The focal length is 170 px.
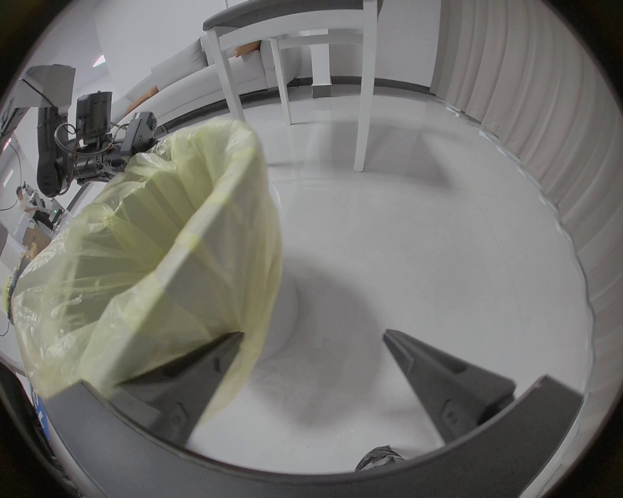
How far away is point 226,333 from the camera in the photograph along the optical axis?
8.7 cm

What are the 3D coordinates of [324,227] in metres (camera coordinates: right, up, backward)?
(0.029, 0.045, -0.353)

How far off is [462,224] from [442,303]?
22.4 cm

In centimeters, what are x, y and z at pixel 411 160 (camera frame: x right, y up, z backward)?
(33.2, 29.2, -46.4)

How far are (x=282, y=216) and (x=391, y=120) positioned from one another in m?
0.792

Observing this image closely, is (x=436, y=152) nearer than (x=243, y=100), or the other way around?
(x=436, y=152)

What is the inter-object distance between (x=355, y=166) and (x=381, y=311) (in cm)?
37.9

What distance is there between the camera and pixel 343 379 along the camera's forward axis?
208 millimetres

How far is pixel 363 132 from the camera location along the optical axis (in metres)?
0.350

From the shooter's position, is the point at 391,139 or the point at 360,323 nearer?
the point at 360,323

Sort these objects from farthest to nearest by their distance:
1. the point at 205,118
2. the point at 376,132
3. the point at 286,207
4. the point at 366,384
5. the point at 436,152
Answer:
1. the point at 205,118
2. the point at 376,132
3. the point at 436,152
4. the point at 286,207
5. the point at 366,384

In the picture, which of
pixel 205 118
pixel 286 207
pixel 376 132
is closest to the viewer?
pixel 286 207

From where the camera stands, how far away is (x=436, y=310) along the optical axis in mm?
241

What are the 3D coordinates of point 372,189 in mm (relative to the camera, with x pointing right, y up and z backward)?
(159, 153, -402)

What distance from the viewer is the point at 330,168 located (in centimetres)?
46.0

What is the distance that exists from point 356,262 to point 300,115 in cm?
87.1

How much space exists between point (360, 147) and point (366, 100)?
12.0cm

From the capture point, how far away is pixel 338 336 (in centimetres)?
24.3

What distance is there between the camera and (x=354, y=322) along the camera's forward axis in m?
0.252

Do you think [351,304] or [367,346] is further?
[351,304]

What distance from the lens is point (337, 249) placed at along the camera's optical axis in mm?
323

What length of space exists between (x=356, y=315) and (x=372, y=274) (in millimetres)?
80

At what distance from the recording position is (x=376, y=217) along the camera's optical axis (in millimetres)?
355
